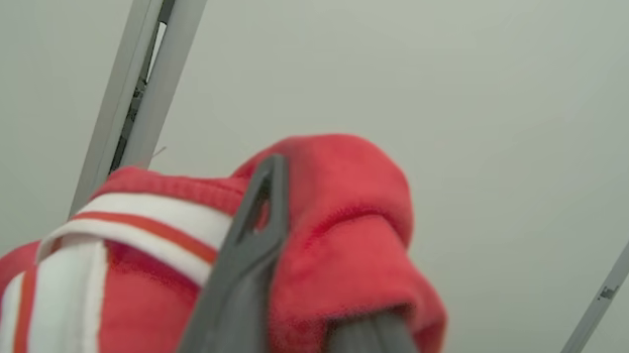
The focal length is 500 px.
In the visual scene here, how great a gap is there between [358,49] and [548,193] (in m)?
0.498

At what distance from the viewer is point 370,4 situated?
63.3 cm

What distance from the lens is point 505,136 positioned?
0.820m

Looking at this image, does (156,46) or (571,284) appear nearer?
(156,46)

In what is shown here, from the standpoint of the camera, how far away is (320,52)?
64.1 cm

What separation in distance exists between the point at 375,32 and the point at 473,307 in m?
0.610

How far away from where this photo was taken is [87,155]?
0.600 m

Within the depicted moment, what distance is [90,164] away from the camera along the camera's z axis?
60.7cm

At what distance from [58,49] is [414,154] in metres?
0.515

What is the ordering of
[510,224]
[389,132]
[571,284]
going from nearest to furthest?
[389,132], [510,224], [571,284]

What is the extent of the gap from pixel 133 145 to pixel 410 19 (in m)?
0.404

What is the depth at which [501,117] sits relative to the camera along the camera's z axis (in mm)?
798

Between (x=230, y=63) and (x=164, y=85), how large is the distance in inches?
3.40

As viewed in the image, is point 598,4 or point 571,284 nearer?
point 598,4

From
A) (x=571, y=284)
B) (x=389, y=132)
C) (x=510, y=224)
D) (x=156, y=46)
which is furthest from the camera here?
(x=571, y=284)

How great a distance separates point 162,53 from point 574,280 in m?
0.970

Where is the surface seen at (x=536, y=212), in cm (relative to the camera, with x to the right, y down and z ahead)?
(41.5, 6.7, 93.5)

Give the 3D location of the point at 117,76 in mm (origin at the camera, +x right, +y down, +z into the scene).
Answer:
(-236, -120, 572)

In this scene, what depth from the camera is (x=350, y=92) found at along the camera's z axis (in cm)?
68.4

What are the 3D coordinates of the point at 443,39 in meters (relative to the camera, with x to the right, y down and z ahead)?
(0.183, -0.195, 0.694)

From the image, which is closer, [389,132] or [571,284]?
[389,132]

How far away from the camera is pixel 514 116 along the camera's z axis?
0.807 meters

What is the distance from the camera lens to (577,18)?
29.87 inches
